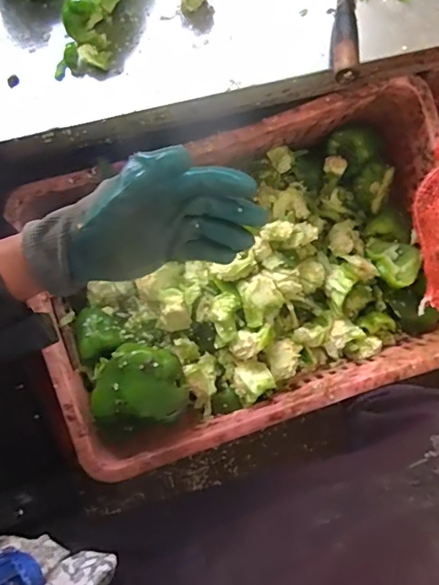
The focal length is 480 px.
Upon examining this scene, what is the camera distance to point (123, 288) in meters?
0.593

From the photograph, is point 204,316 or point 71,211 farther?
point 204,316

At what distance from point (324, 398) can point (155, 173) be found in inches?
13.13

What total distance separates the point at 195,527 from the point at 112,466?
13.0 cm

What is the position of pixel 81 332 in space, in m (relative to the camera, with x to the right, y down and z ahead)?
(-0.163, 0.045, 0.578)

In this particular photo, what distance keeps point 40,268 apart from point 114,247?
0.197 ft

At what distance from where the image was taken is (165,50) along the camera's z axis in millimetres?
510

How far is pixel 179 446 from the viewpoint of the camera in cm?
55.4

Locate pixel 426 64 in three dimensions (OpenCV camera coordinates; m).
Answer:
(0.236, -0.260, 0.527)

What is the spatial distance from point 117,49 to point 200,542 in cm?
49.7

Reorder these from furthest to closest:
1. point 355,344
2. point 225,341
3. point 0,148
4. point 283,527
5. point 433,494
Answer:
point 355,344
point 225,341
point 0,148
point 283,527
point 433,494

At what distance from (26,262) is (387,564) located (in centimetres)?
34.7

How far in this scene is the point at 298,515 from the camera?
0.403 m

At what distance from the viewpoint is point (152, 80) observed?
50.1cm

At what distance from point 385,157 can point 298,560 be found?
1.660 ft

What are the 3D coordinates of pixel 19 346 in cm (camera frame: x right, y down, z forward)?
(-16.5, 4.3, 40.7)

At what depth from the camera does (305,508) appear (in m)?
0.403

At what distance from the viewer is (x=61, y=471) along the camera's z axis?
1.697 ft

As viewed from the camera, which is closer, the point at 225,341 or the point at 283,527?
the point at 283,527

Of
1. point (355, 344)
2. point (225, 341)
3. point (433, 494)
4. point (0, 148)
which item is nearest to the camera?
point (433, 494)

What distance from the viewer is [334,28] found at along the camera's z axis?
1.619ft

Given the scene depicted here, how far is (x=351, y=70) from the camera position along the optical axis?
0.467m

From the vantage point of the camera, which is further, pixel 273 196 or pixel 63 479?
pixel 273 196
